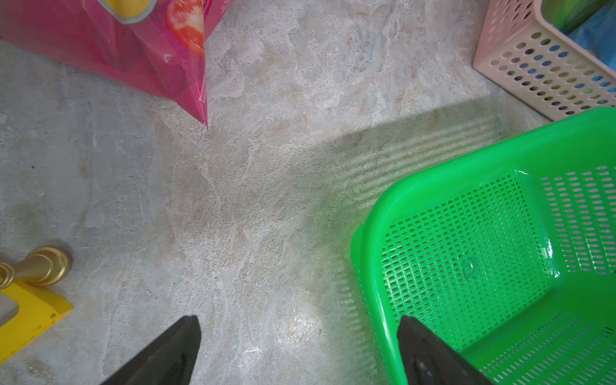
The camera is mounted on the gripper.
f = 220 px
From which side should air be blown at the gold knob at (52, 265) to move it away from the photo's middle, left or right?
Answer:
right
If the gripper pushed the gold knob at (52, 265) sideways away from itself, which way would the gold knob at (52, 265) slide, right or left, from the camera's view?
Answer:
left
